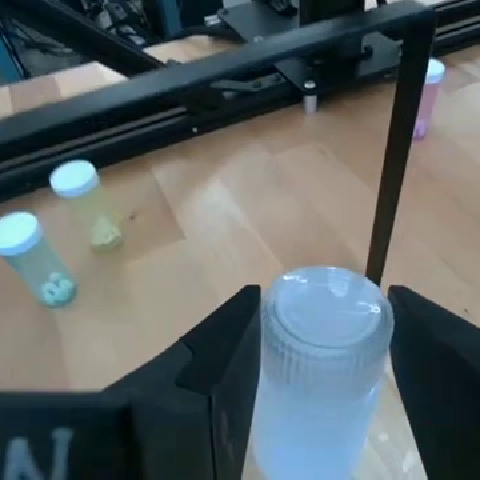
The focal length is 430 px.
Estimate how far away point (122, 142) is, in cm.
35.9
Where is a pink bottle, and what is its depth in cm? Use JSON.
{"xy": [438, 78], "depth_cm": 32.9}
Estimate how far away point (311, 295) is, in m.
0.111
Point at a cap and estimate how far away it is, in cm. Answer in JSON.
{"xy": [14, 232], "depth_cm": 23.6}
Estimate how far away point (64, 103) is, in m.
0.098
